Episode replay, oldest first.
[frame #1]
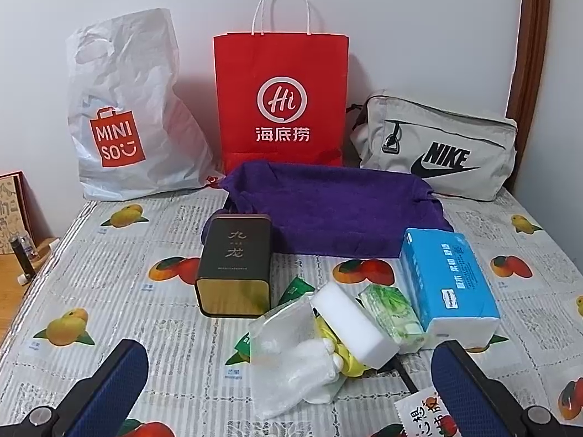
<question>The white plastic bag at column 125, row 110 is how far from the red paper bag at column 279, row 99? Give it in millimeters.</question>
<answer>Looks like 259 mm.</answer>
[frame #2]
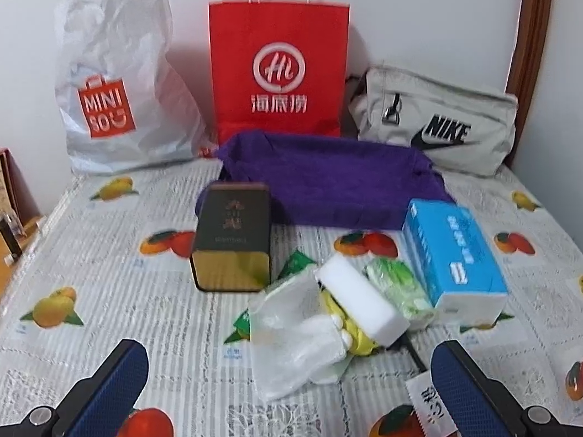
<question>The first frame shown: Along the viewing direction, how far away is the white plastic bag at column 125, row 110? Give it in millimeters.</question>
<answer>Around 446 mm.</answer>
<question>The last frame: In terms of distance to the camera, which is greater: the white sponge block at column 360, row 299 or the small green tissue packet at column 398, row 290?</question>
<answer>The small green tissue packet is further away.</answer>
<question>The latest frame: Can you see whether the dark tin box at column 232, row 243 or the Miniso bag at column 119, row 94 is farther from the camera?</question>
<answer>The Miniso bag is the more distant one.</answer>
